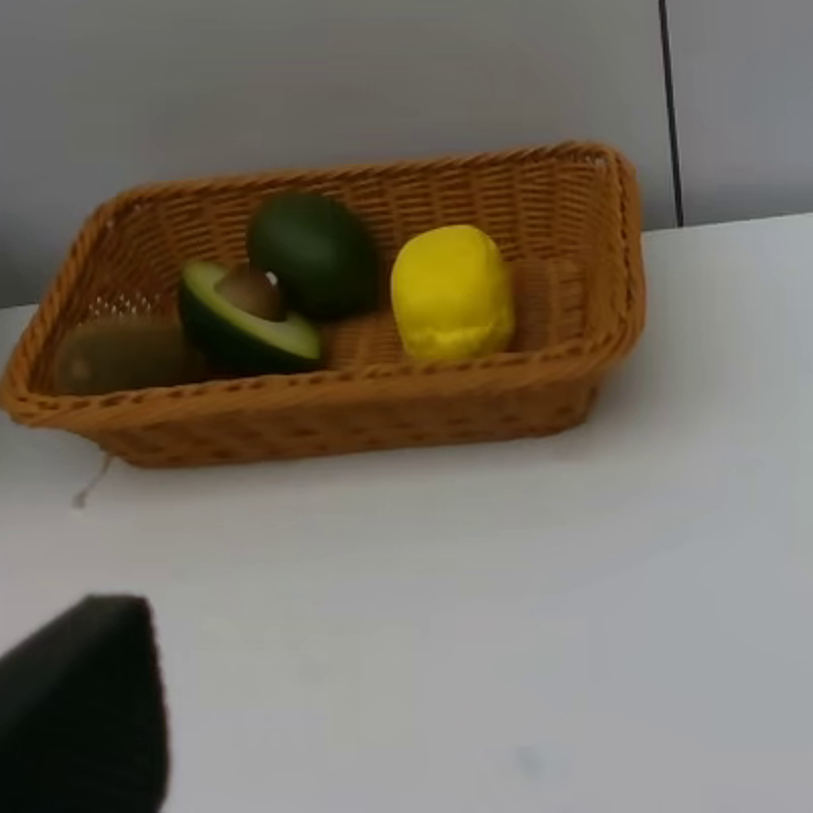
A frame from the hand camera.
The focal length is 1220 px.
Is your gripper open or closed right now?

I can't tell, because only one dark part is visible at the lower left edge of my view.

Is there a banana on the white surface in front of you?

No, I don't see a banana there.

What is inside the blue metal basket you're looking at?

The basket is brown and woven, not blue metal; it holds fruit-like items, including a halved avocado.

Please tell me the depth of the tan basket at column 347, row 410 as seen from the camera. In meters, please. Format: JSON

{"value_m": 0.548}

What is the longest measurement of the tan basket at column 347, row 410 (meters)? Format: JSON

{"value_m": 0.298}

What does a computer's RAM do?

It temporarily holds data and programs in use.

